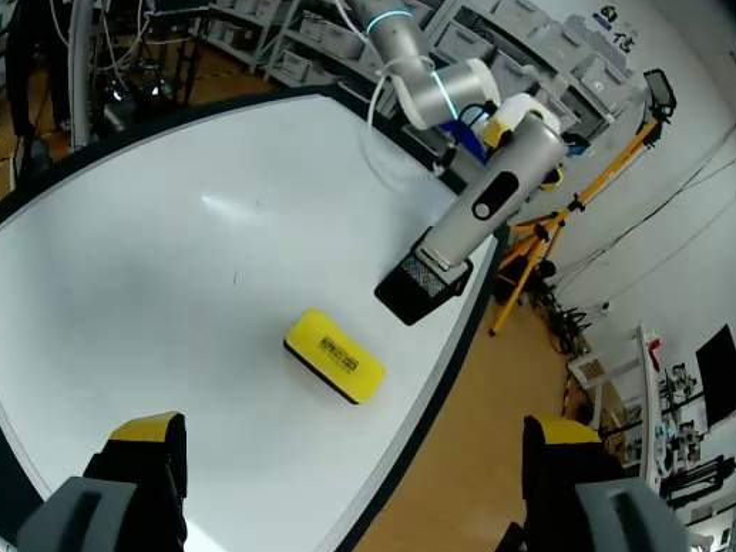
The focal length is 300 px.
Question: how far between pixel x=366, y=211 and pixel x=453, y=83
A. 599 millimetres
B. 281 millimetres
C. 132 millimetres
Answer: B

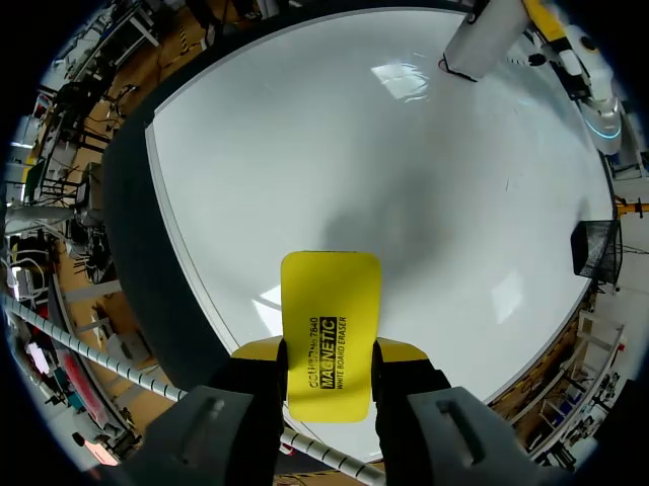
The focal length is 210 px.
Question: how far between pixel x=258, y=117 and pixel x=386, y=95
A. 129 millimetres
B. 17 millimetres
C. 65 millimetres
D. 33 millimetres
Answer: A

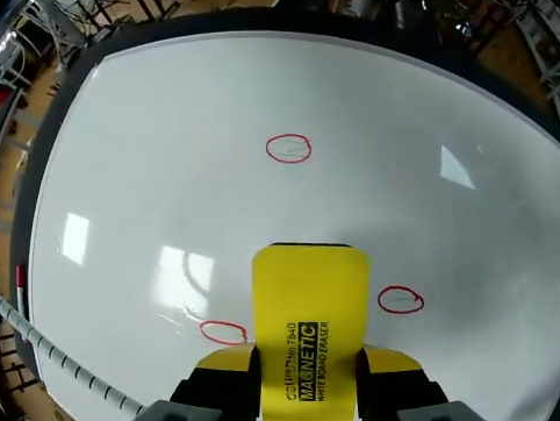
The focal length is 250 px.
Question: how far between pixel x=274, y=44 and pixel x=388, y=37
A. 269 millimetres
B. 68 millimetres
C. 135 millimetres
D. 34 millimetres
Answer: C

